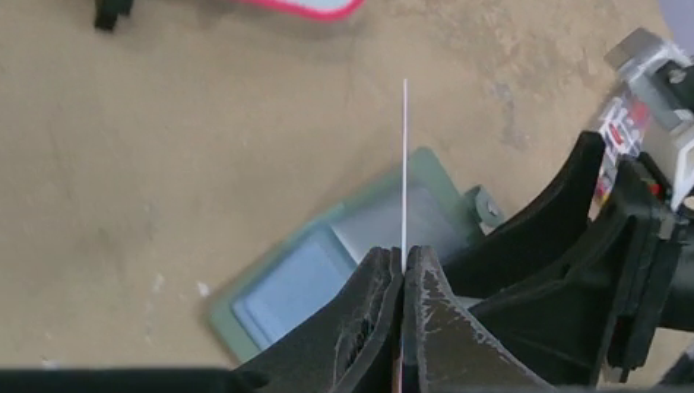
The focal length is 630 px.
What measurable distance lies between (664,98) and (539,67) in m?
0.29

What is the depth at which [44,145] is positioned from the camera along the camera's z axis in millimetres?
297

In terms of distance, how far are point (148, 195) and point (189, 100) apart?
55mm

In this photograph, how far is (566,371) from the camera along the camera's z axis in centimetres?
27.4

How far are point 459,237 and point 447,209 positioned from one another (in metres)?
0.02

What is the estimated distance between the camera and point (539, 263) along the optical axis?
1.085 feet

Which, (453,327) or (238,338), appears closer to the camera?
(453,327)

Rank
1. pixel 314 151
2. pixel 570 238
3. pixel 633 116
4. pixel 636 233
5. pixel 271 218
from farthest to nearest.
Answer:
pixel 633 116 > pixel 314 151 > pixel 271 218 > pixel 570 238 > pixel 636 233

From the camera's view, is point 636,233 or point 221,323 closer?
point 636,233

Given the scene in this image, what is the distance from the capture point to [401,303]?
4.20 inches

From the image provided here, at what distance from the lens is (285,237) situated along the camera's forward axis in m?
0.35

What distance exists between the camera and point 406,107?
0.42m

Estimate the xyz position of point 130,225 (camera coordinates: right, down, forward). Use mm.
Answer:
(-99, 13, 309)

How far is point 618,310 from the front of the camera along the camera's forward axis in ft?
0.82

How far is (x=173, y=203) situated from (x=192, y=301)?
0.05 metres

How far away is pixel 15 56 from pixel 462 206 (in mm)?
250

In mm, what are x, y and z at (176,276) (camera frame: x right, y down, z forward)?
(-80, 38, 317)

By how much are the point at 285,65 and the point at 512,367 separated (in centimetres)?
31.8

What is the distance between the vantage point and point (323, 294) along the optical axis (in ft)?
1.14

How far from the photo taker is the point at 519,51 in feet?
1.67

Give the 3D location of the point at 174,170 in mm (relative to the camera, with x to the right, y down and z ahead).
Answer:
(-84, -14, 326)

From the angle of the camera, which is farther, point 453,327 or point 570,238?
point 570,238

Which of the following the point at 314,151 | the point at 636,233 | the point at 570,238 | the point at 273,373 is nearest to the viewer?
the point at 273,373
